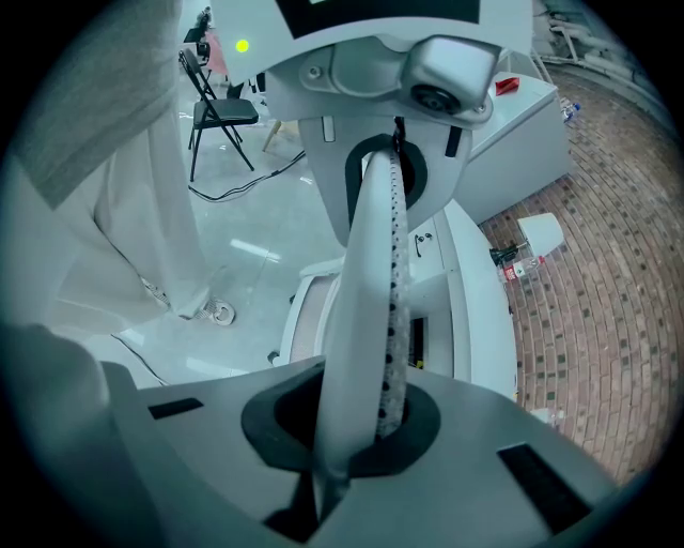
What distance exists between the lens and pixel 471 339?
1.016 ft

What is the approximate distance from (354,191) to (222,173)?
131.8 centimetres

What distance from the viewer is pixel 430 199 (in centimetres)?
8.7

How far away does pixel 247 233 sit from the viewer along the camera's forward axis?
2.731 feet

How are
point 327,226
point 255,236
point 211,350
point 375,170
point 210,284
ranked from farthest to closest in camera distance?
point 327,226 > point 255,236 > point 210,284 > point 211,350 > point 375,170

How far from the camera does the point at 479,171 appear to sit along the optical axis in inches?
24.58

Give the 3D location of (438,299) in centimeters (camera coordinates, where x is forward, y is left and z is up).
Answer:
(69.5, -44.4, -11.5)

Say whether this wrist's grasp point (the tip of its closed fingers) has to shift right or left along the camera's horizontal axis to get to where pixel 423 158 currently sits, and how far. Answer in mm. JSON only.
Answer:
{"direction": "right", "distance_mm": 48}

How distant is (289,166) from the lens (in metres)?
1.137

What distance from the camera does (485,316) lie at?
1.286 feet

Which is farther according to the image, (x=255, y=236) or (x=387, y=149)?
(x=255, y=236)

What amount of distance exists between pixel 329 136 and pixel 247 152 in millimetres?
1526

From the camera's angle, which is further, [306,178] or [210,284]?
[306,178]

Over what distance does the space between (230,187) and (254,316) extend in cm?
85.3

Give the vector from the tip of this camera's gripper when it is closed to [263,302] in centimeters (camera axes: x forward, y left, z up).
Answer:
(66.2, 41.0, -8.8)

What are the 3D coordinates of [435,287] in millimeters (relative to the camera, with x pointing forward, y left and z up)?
(590, -360, -50)

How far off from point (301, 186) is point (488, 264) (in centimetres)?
128.4

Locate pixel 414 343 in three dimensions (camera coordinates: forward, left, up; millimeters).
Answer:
(1174, -554, -545)

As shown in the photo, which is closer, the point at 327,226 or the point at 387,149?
the point at 387,149

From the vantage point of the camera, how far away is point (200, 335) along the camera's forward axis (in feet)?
1.885

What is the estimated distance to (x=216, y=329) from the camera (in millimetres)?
623

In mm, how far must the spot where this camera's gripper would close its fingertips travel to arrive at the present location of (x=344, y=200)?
102

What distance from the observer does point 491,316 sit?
0.417 meters

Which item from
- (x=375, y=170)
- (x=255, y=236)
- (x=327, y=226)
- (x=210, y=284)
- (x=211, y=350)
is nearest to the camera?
(x=375, y=170)

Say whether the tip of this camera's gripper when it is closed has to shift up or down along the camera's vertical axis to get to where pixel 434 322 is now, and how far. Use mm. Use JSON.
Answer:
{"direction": "down", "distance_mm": 234}

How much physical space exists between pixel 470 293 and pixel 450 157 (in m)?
0.440

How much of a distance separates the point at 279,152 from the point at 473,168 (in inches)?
57.01
